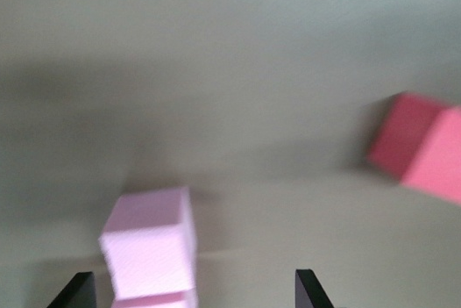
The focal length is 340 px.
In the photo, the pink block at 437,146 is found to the right of the gripper.
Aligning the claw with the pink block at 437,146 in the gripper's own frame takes 16.6 cm to the right and 5.5 cm up.
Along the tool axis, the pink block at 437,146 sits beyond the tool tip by 7.8 cm.
